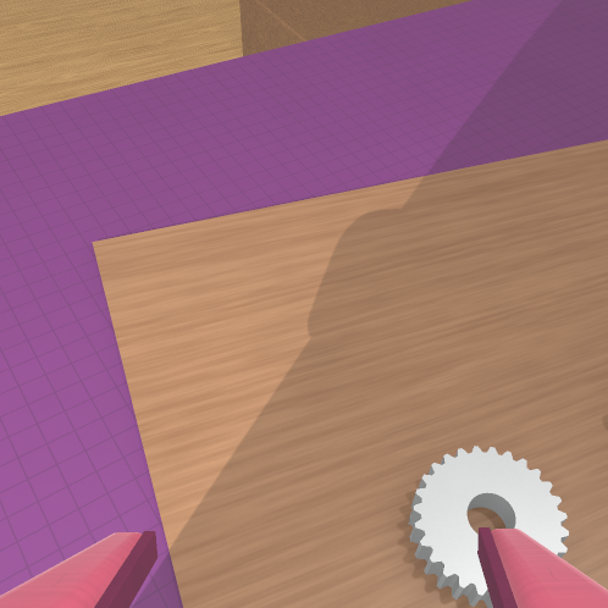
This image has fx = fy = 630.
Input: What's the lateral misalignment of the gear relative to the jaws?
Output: 39 mm to the right
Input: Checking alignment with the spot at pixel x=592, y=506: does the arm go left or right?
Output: Right
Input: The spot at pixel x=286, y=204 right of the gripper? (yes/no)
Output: No
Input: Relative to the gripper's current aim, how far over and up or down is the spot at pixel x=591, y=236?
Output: 107 mm to the right and 45 mm up
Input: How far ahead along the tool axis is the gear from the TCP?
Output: 60 mm
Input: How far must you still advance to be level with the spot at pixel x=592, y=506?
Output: 69 mm
